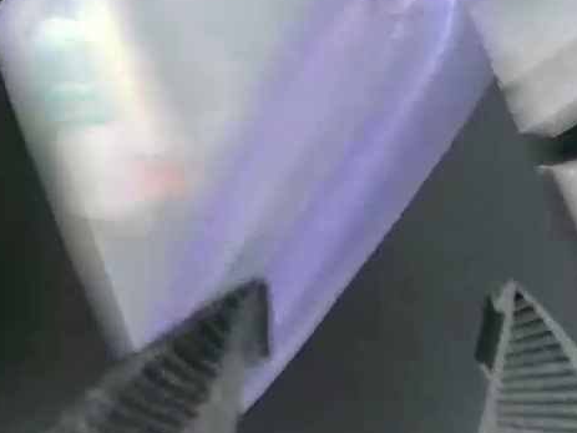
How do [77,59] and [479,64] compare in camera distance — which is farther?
[479,64]

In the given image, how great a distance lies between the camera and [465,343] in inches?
15.47

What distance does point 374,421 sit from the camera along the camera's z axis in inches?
13.35

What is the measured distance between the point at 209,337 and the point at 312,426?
221 mm

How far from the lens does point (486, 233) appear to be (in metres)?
0.43

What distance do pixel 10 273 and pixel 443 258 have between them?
27.3 cm

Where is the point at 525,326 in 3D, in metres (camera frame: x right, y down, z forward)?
(0.046, 0.021, 0.109)

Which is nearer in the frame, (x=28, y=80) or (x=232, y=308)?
(x=232, y=308)

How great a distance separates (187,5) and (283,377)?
0.21 metres

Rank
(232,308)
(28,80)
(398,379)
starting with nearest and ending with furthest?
(232,308) → (28,80) → (398,379)

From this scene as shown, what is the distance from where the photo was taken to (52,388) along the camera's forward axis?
243 mm

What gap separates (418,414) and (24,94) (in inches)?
11.34

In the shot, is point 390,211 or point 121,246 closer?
point 121,246

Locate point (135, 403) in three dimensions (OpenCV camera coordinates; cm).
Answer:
(-2.5, 3.0, 9.4)

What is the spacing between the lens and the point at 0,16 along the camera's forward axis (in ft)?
0.83

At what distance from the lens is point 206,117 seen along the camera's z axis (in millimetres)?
296

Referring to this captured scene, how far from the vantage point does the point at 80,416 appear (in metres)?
0.09

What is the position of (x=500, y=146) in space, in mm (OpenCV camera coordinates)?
(173, -57, 457)

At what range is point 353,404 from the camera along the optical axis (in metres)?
0.33

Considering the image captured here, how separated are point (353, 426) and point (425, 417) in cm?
6.0

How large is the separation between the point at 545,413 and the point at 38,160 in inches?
9.07

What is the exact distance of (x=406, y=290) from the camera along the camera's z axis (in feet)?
1.22

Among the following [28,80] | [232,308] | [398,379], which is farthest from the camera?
[398,379]
